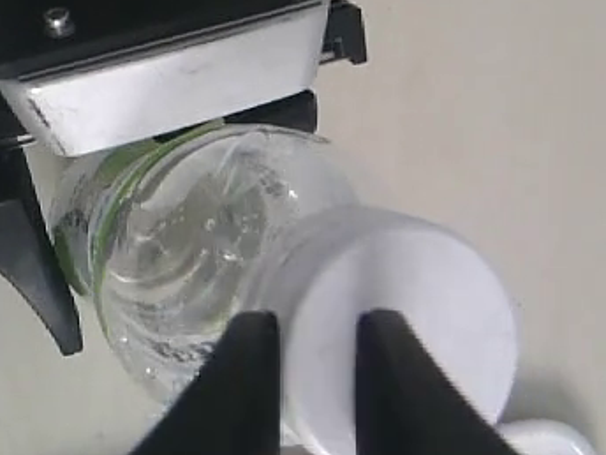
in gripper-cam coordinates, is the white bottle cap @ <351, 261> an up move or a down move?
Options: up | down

up

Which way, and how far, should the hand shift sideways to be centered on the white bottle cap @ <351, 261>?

0.4 centimeters right

